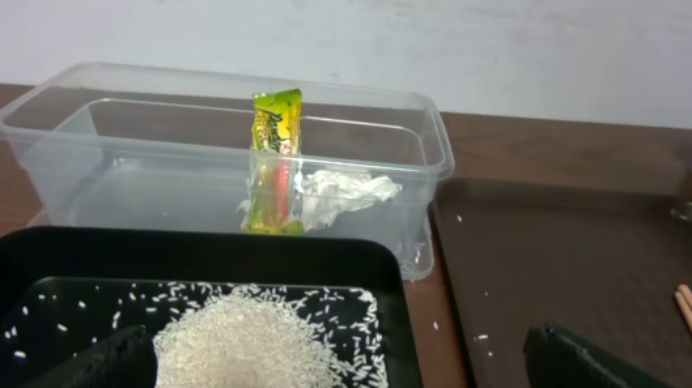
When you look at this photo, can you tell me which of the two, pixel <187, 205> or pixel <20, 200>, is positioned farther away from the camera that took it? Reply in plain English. Farther: pixel <20, 200>
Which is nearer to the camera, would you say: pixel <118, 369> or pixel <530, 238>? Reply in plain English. Pixel <118, 369> is nearer the lens.
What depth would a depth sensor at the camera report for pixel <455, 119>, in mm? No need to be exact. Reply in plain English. About 605 millimeters from the camera.
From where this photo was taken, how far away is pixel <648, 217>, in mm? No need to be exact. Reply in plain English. 438 millimeters or so.
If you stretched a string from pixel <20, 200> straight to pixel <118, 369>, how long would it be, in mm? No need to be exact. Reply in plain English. It's about 389 millimeters.
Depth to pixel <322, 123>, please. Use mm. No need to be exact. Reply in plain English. Approximately 400 millimeters.
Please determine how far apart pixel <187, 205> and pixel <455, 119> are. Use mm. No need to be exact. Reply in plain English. The distance is about 415 millimeters.
